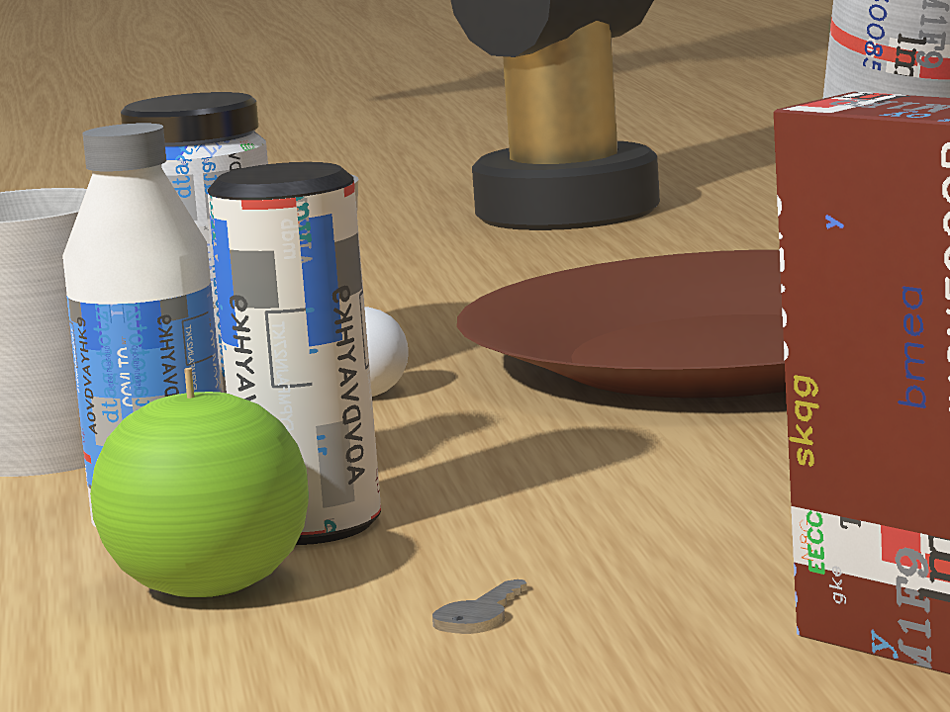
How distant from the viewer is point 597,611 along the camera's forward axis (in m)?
0.893

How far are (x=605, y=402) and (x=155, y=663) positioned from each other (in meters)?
0.334

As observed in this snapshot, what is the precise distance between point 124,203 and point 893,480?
32.7 centimetres

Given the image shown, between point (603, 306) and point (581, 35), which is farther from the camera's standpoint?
point (581, 35)

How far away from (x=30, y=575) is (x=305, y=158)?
913 millimetres

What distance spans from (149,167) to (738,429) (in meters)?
0.267

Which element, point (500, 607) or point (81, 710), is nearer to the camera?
point (81, 710)

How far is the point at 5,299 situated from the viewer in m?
1.090

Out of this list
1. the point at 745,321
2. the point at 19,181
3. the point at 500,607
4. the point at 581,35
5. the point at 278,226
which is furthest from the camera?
the point at 19,181

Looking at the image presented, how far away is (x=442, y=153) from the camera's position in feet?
6.039

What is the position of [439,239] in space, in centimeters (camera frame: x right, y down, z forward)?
(-2.0, -6.6, 154.1)

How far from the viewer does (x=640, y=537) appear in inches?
38.12

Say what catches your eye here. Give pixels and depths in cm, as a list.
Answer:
- bottle (135, 286): 99.2 cm
- plate (646, 324): 127.8 cm

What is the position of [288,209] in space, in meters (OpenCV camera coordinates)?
(-0.066, -0.052, 0.955)

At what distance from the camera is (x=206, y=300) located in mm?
1013

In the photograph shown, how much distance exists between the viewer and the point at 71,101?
224.3 cm

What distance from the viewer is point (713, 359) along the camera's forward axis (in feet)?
3.943

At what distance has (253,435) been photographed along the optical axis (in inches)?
36.01
